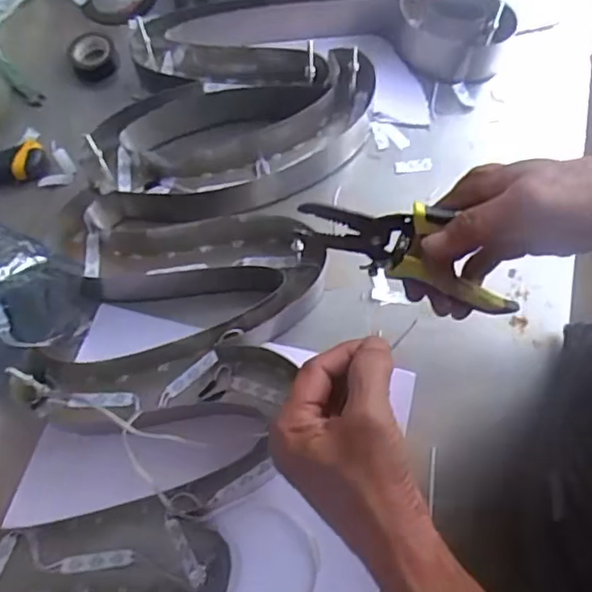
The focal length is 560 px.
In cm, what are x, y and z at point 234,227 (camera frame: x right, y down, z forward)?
(-6.3, -7.0, 57.0)

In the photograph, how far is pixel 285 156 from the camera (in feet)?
2.030

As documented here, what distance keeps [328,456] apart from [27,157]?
0.503 meters

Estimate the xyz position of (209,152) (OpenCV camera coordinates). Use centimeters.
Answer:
(-9.6, -15.8, 62.2)

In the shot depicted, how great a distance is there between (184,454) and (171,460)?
0.036 ft

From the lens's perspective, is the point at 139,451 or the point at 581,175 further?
the point at 139,451

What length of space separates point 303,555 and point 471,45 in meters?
0.558

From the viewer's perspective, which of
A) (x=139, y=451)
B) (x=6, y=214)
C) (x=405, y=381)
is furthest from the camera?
(x=6, y=214)

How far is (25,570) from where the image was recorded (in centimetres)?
46.8

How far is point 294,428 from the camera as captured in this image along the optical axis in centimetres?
30.8

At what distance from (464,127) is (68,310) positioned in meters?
0.469

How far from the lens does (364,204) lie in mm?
608

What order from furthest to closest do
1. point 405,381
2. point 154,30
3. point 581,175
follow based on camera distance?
1. point 154,30
2. point 405,381
3. point 581,175

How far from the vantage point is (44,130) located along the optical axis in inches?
26.83

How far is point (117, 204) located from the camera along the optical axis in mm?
575

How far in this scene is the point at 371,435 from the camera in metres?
0.286

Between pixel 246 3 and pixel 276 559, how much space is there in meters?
0.582

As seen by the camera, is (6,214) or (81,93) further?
(81,93)

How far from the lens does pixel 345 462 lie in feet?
0.929

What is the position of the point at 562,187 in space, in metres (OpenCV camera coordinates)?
(0.149, -0.061, 0.314)

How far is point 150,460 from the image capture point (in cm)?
44.3

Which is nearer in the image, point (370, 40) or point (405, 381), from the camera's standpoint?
point (405, 381)

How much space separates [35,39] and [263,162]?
1.294 ft
